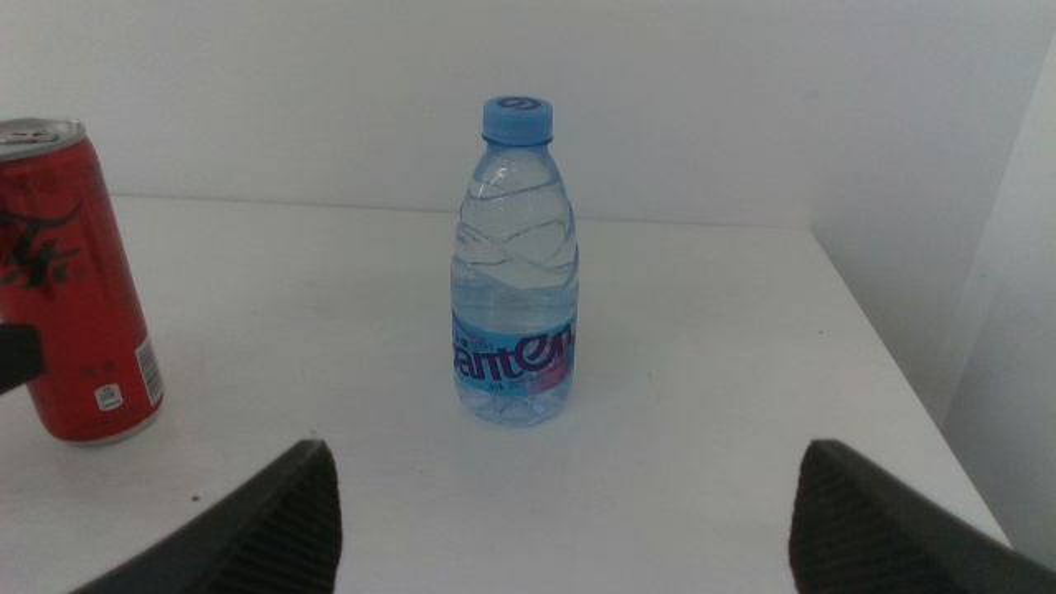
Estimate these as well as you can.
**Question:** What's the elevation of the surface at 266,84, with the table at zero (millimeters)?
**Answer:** About 98 millimetres.

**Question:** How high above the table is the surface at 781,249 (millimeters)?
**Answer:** About 0 millimetres.

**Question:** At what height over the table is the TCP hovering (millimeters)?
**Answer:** About 167 millimetres.

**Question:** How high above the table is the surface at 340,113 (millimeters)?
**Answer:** About 78 millimetres.

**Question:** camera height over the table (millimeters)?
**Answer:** About 252 millimetres.

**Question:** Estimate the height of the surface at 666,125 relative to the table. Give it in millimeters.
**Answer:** About 84 millimetres.

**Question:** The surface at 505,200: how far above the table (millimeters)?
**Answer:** About 127 millimetres.

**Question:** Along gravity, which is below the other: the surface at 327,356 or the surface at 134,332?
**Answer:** The surface at 327,356.

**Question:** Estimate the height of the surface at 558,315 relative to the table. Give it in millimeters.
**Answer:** About 67 millimetres.

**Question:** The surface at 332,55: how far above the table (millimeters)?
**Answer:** About 124 millimetres.

